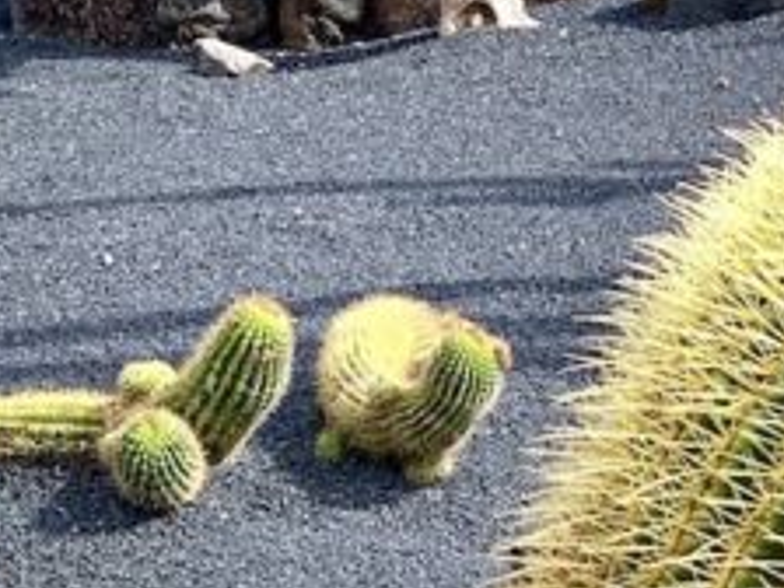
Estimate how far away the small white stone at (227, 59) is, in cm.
757.4
